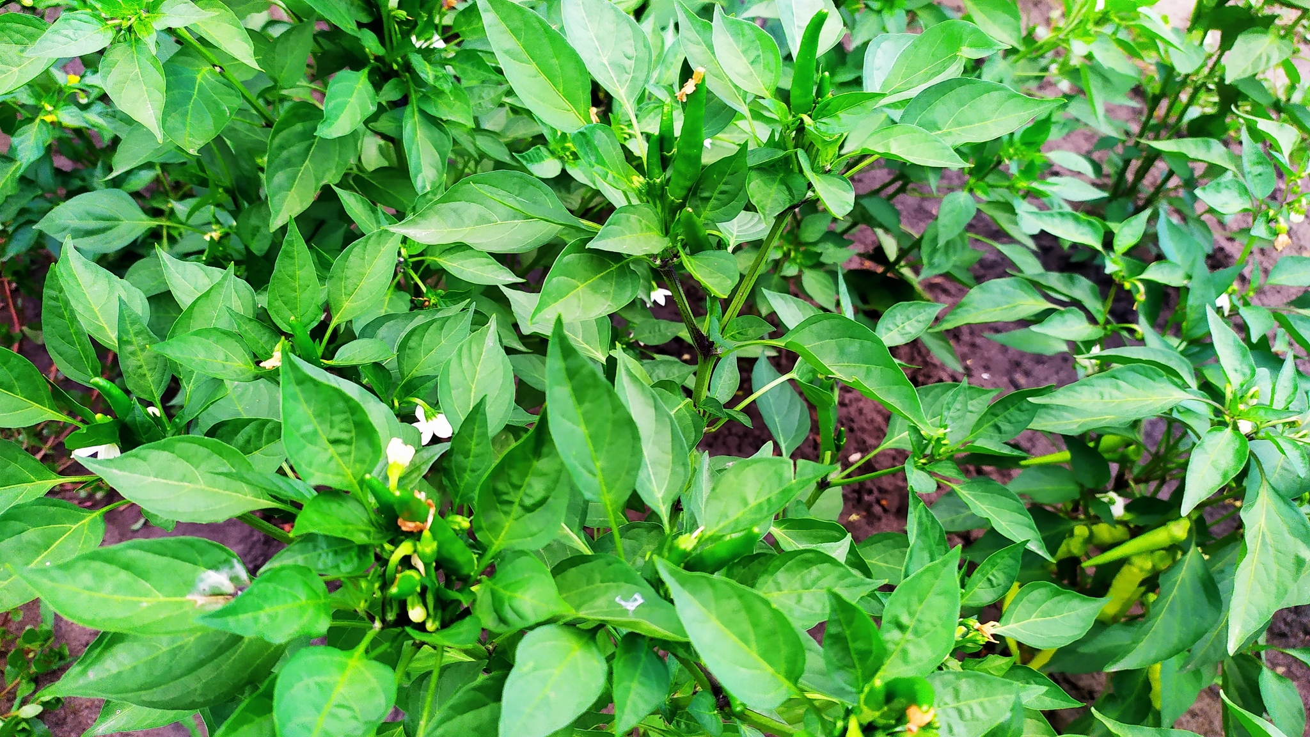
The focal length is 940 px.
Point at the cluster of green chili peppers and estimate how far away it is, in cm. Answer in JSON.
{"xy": [422, 558], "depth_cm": 32.0}
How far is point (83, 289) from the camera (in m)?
0.432
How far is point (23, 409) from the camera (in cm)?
39.9
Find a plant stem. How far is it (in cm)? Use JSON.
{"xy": [756, 267], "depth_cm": 46.1}
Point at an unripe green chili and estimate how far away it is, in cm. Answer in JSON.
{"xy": [689, 142], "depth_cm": 37.6}
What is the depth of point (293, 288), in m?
0.415
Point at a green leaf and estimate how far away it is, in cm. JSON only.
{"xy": [168, 669], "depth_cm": 33.9}
